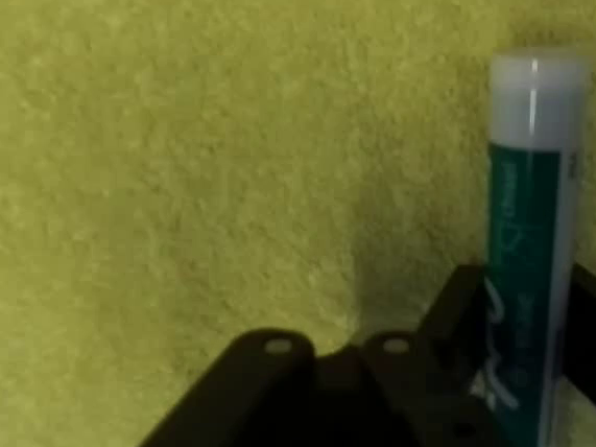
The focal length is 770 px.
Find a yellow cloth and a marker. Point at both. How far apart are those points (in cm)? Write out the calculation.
Yellow cloth: pixel (124, 134), depth ≈ 16.3 cm
Marker: pixel (522, 219), depth ≈ 15.0 cm
Difference in the image plane ≈ 8.4 cm
Depth difference = 16.3 − 15.0 = 1.3 cm
Straight-line distance = √(difference in the image plane² + depth difference²) = √(8.4² + 1.3²) = 8.5 cm
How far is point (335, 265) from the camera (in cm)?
17.5
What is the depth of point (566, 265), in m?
0.154
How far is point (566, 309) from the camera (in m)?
0.159
